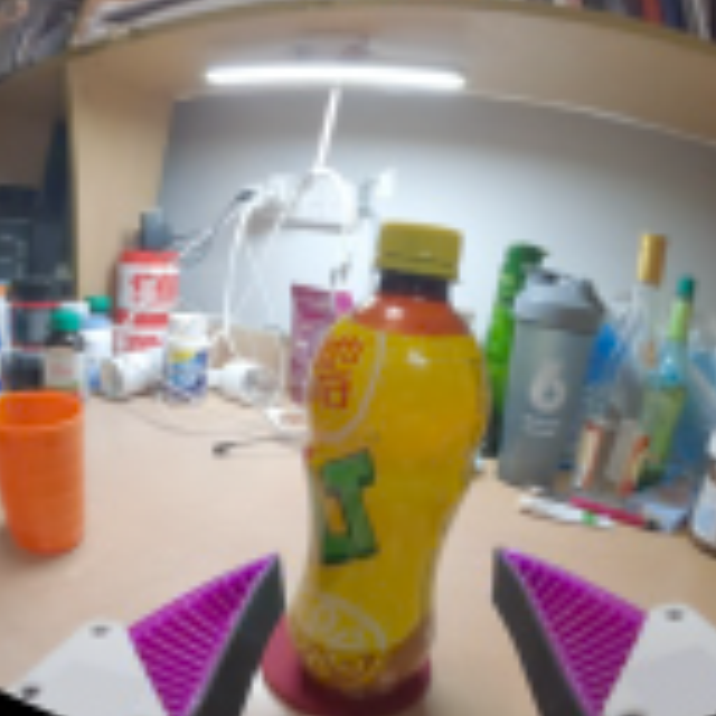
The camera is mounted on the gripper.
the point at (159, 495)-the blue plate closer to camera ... blue plate not found
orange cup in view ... yes
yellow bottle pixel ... (383, 472)
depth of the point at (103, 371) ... 56.4 cm
